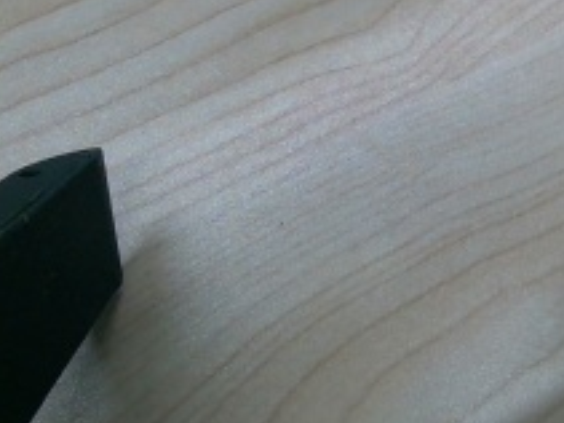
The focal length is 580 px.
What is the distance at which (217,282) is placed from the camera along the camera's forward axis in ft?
0.340

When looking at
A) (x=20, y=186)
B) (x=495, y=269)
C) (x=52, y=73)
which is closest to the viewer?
(x=20, y=186)

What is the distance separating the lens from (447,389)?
0.094 m

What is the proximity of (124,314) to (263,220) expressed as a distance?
0.093 feet

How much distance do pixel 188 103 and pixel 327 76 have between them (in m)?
0.028

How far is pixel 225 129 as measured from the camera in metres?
0.114

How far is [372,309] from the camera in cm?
10.0

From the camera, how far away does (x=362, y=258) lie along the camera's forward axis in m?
0.103

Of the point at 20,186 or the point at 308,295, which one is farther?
the point at 308,295

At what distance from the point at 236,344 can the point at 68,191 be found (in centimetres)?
3.8

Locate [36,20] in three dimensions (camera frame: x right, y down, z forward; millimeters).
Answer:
(-52, -41, 127)

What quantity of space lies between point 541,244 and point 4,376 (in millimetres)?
84

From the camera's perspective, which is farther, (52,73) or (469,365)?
(52,73)

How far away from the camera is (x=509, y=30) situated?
0.117 m

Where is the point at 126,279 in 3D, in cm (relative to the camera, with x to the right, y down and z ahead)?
(-2.7, 1.2, 10.5)

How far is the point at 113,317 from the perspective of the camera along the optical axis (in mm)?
103

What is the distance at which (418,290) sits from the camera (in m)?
0.100

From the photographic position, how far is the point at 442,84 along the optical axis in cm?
11.4

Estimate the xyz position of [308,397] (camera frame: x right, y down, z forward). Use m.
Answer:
(0.005, 0.030, 0.096)

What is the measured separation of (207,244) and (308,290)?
0.066 ft

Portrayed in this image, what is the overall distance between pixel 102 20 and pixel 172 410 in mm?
81

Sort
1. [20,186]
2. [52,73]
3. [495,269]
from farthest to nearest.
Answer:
[52,73] > [495,269] > [20,186]
